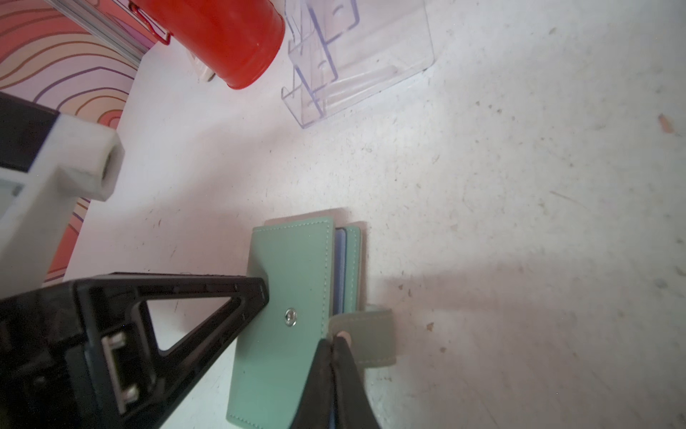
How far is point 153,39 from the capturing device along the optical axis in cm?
56.1

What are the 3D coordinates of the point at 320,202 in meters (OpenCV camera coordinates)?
(-0.006, -0.007, 0.162)

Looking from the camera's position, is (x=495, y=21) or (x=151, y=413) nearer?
(x=151, y=413)

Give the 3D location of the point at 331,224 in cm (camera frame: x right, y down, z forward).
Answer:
(0.1, 0.5, 13.4)

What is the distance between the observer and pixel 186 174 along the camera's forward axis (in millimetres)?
278

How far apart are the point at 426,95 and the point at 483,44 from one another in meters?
0.037

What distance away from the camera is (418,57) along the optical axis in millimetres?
153

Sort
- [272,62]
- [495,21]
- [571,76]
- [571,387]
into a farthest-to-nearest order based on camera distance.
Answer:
[272,62] > [495,21] > [571,76] > [571,387]

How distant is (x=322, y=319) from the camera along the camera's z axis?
0.121 meters

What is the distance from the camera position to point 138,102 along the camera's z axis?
47.0cm

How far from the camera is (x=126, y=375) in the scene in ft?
0.318

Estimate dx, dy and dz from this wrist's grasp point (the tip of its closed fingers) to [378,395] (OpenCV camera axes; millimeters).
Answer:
(24, 29, 18)

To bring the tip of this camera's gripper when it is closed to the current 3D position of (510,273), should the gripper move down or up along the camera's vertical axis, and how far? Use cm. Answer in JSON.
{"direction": "up", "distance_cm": 2.7}

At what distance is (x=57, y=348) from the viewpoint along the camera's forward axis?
0.085 m

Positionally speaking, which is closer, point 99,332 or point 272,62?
point 99,332

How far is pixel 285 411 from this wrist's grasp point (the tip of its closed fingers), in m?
0.054

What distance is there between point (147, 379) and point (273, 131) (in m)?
0.177

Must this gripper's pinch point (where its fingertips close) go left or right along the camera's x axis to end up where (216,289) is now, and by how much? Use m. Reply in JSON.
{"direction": "left", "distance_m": 0.058}

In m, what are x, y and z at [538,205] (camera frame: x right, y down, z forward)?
(0.088, -0.004, 0.101)

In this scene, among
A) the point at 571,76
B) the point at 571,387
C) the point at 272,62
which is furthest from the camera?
the point at 272,62

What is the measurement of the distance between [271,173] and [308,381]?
0.511 ft

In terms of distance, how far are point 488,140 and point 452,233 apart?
0.154 feet

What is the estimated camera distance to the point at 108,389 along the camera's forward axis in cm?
8.8

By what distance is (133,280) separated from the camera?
4.01 inches

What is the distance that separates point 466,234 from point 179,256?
0.248 m

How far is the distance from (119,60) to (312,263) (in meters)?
0.737
